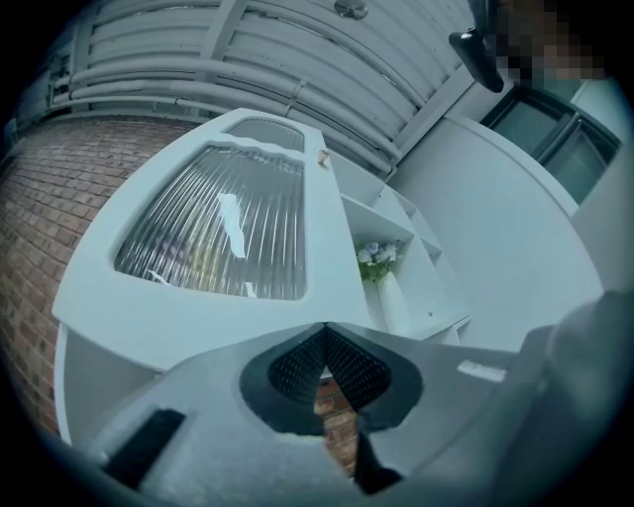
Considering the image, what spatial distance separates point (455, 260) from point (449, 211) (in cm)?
36.1

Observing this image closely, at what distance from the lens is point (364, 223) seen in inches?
16.59

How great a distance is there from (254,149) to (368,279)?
1.501ft

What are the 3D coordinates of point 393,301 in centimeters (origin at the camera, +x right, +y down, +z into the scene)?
(22.0, 14.9, 40.9)

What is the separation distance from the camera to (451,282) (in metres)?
0.547

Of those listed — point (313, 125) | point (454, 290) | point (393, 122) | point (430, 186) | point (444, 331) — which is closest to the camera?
point (444, 331)

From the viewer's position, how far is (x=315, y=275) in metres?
0.136

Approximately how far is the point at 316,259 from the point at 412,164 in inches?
63.79

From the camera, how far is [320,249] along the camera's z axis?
0.491 ft

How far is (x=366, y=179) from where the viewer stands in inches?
24.87

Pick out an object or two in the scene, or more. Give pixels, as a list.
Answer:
- ribbed glass pane (218,238)

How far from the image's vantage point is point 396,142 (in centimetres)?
122.4

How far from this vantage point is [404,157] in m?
1.280

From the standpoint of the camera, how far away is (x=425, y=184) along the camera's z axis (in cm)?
105.5

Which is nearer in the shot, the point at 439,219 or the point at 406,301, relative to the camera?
the point at 406,301

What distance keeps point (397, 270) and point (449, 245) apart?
0.683 m

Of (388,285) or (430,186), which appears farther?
(430,186)

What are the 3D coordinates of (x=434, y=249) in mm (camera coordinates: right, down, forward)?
(527, -12, 591)
